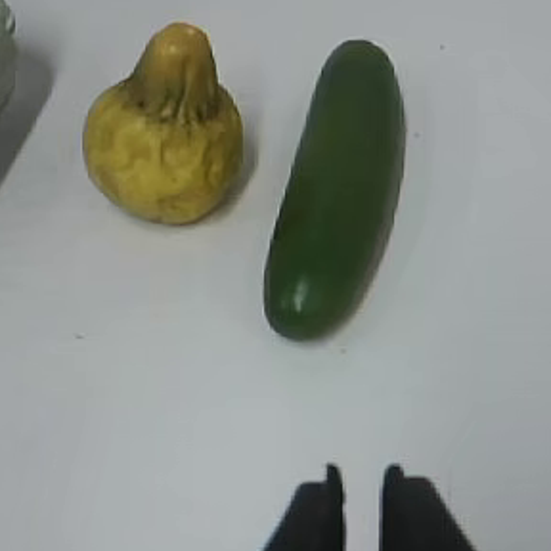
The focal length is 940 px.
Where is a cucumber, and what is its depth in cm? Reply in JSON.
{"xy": [335, 213], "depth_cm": 40.1}
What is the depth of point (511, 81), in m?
0.502
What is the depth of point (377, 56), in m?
0.465
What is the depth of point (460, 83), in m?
0.502
